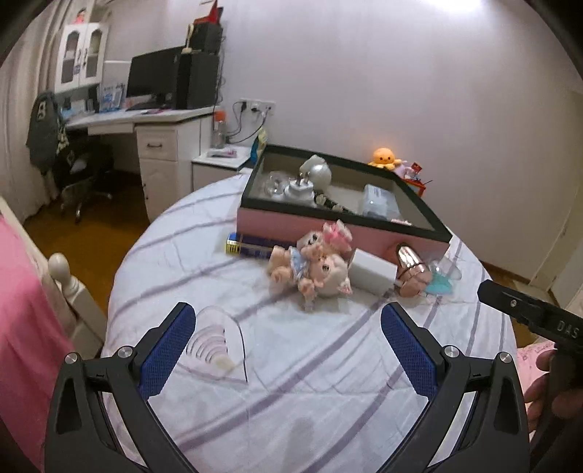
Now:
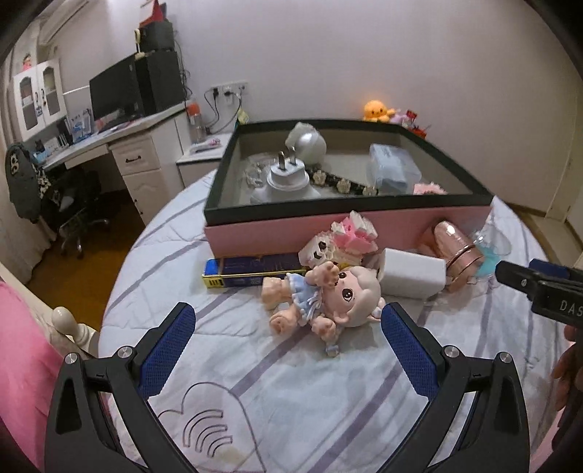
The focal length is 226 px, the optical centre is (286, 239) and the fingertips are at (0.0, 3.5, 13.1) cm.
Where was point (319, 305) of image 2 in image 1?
[305, 272]
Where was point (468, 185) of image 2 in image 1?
[434, 226]
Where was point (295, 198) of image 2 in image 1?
[303, 204]
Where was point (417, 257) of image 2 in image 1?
[378, 260]
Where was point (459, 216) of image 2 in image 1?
[420, 245]
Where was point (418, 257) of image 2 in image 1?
[378, 260]
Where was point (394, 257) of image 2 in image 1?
[361, 255]
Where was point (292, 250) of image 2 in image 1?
[292, 240]
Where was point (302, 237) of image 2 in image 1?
[301, 231]
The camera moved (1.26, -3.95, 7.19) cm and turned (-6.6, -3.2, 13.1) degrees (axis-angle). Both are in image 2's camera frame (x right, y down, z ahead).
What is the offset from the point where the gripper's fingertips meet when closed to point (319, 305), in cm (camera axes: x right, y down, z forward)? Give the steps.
Match in image 1: (305, 272)
Lens distortion: small
Corrected for the turn = (305, 272) rotated by (6.6, 3.2, -13.1) degrees = (321, 240)
Shift in y = 240 − 305 = -65 px
Pixels from centre = 240 − 239 = 1 px
Depth = (focal length × move down − pixels from centre × move ahead) ÷ shift = (226 × (-3.95) − 1 × 7.19) ÷ (-65) = (-892.7 − 7.19) ÷ (-65) = -899.89 ÷ (-65) = 13.8 cm
Right of the camera ≈ 2.1 cm
Down from the camera ≈ 4.2 cm
Offset = (right, down, depth) − fingertips = (2.1, 4.2, 13.8) − (0.0, 3.5, 13.1) = (2.1, 0.7, 0.7) cm
Would closing now pinch that exact spot? maybe
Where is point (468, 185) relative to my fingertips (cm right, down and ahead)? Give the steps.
Match in image 1: (434, 226)
Lens distortion: too large to triangulate
Estimated depth ≈ 19.3 cm
Right of the camera ≈ 21.2 cm
Down from the camera ≈ -6.3 cm
Offset = (right, down, depth) − fingertips = (21.2, -6.3, 19.3) − (0.0, 3.5, 13.1) = (21.2, -9.8, 6.2) cm
Would closing now pinch that exact spot? no
